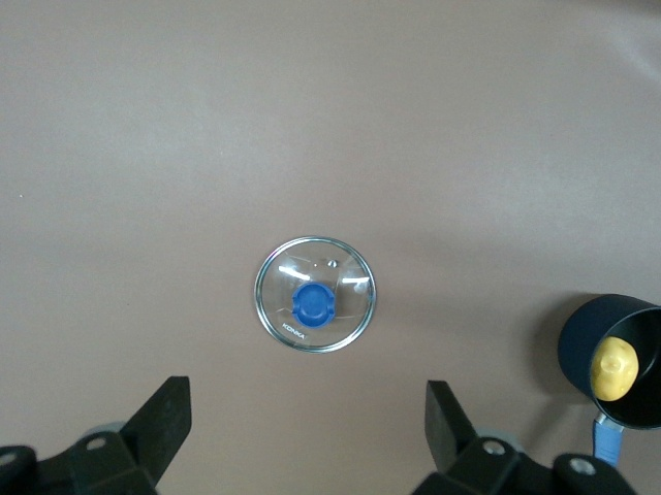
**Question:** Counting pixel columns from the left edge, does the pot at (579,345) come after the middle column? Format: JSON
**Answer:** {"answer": "yes"}

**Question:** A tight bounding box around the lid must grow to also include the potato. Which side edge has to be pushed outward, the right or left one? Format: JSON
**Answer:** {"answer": "right"}

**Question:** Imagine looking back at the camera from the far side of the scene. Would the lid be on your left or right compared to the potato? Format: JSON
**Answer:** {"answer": "right"}

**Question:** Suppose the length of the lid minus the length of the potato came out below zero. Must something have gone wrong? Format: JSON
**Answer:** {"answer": "yes"}

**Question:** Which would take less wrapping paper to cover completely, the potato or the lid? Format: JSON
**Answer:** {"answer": "the potato"}

